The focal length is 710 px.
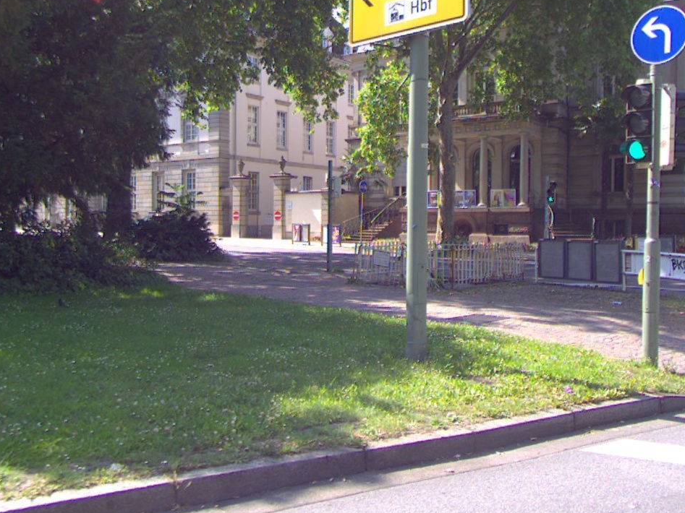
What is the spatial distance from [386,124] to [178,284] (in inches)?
987

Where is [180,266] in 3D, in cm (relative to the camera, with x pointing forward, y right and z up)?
(1823, -422, -26)

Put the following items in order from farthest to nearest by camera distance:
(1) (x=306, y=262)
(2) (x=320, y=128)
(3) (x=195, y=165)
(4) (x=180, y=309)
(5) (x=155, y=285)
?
1. (2) (x=320, y=128)
2. (3) (x=195, y=165)
3. (1) (x=306, y=262)
4. (5) (x=155, y=285)
5. (4) (x=180, y=309)

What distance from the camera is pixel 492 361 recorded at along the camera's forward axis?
7289 millimetres

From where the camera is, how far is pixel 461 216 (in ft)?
128

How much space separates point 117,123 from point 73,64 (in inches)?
44.7

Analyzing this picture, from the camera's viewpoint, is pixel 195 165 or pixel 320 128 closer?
pixel 195 165

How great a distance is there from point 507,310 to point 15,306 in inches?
281

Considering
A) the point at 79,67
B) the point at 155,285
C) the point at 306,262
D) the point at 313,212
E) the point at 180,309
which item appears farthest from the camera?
the point at 313,212

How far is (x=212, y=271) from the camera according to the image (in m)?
17.2

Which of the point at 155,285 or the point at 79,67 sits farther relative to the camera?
the point at 155,285

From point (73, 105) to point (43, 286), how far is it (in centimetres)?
296

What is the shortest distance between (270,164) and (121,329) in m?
46.3

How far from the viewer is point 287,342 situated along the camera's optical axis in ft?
26.1

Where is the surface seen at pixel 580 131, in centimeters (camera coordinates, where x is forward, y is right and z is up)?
(3888, 1264, 644)

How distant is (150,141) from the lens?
13072 mm

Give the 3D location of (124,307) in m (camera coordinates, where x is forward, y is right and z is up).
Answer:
(9.90, -3.09, -0.69)

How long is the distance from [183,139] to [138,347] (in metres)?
45.2

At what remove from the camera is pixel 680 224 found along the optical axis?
36275 mm

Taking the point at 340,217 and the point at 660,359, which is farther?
the point at 340,217

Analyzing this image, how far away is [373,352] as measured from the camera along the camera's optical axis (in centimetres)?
761

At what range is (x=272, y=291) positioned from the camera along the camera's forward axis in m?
12.2

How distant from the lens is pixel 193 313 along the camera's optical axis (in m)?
9.58
